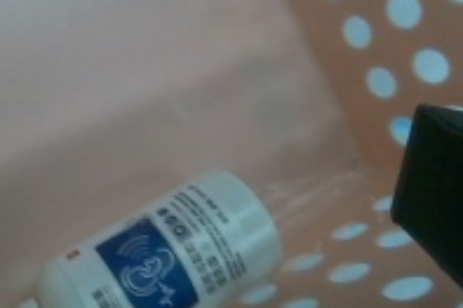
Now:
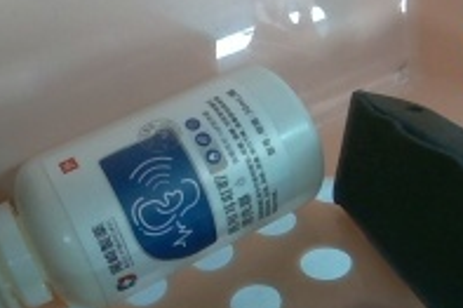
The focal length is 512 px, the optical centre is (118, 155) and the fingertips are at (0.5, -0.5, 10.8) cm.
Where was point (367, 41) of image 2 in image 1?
[315, 147]
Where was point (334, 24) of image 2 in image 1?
[281, 138]
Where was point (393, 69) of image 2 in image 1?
[348, 168]
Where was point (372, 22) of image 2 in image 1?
[313, 133]
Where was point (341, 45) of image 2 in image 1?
[294, 155]
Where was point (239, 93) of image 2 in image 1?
[197, 186]
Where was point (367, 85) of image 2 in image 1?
[330, 182]
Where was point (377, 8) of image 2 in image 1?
[313, 122]
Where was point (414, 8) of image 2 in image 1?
[345, 119]
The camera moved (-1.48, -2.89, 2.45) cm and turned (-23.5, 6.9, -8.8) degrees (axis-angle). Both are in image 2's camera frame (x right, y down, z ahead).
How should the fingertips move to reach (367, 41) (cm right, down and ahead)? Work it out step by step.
Same point in image 1: (315, 147)
Lens distortion: small
Without the rotation = (315, 147) rotated by (23.5, -6.9, 8.8) degrees = (275, -43)
Disparity in x = 275 − 367 = -92 px
Pixels from centre = 275 − 118 = 157 px
Depth = (focal length × move right − pixels from centre × move ahead) ÷ disparity = (512 × (-1.48) − 157 × 2.45) ÷ (-92) = (-757.76 − 384.65) ÷ (-92) = -1142.41 ÷ (-92) = 12.4 cm
Right of the camera = (x − centre x) × depth ÷ focal length = (367 − 118) × 12.4 ÷ 512 = 6.0 cm
Down from the camera = (y − centre y) × depth ÷ focal length = (41 − 155) × 12.4 ÷ 512 = -2.8 cm
Offset = (right, down, depth) − fingertips = (6.0, -2.8, 12.4) − (0.5, -0.5, 10.8) = (5.5, -2.3, 1.6) cm
If I closed now, would that point be between the fingertips? no
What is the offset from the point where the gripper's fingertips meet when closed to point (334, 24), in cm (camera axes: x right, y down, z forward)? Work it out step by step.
Same point in image 1: (281, 138)
Lens distortion: small
Without the rotation = (281, 138) rotated by (23.5, -6.9, 8.8) degrees = (244, -60)
Disparity in x = 244 − 334 = -90 px
Pixels from centre = 244 − 118 = 126 px
Depth = (focal length × move right − pixels from centre × move ahead) ÷ disparity = (512 × (-1.48) − 126 × 2.45) ÷ (-90) = (-757.76 − 308.7) ÷ (-90) = -1066.46 ÷ (-90) = 11.8 cm
Right of the camera = (x − centre x) × depth ÷ focal length = (334 − 118) × 11.8 ÷ 512 = 5.0 cm
Down from the camera = (y − centre y) × depth ÷ focal length = (24 − 155) × 11.8 ÷ 512 = -3.0 cm
Offset = (right, down, depth) − fingertips = (5.0, -3.0, 11.8) − (0.5, -0.5, 10.8) = (4.5, -2.5, 1.0) cm
If I closed now, would that point be between the fingertips? no
